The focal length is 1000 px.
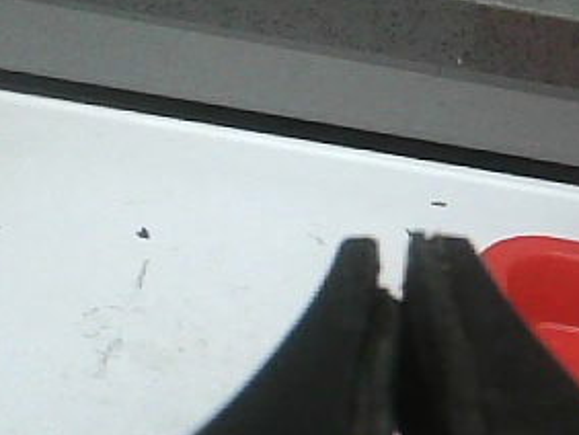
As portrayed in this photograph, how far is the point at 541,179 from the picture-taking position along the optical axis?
55.3cm

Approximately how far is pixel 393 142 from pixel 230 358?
0.201 metres

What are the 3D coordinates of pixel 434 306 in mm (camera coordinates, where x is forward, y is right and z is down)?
(102, 15, 9)

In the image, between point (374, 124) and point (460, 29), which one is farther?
point (374, 124)

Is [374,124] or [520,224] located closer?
[520,224]

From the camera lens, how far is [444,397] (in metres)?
0.091

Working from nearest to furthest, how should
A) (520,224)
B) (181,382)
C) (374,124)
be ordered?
(181,382)
(520,224)
(374,124)

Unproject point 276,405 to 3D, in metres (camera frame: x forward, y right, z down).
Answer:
(0.084, -0.001, 0.015)

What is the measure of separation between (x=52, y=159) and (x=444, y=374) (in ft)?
1.431

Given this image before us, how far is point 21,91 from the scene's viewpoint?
0.566m

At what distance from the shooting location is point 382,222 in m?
0.489

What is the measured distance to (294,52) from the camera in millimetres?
532

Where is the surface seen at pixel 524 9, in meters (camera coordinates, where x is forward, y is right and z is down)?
(0.494, 0.119, -0.105)

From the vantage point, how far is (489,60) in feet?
1.677

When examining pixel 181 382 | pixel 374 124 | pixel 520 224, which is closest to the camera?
pixel 181 382

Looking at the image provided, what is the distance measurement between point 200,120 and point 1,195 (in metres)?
0.124

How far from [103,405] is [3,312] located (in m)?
0.064

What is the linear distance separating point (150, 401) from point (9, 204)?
140 millimetres

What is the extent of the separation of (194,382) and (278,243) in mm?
98

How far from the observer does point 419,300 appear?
0.356 feet

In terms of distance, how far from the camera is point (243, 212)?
0.485m

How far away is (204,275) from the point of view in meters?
0.439
